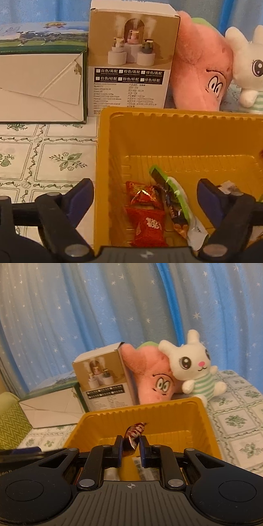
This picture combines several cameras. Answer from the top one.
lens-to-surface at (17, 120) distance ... 362 millimeters
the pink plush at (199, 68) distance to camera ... 386 millimeters
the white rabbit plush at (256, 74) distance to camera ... 360 millimeters
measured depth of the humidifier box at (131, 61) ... 352 millimeters
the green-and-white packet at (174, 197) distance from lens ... 250 millimeters
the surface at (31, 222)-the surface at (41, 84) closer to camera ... the surface at (31, 222)
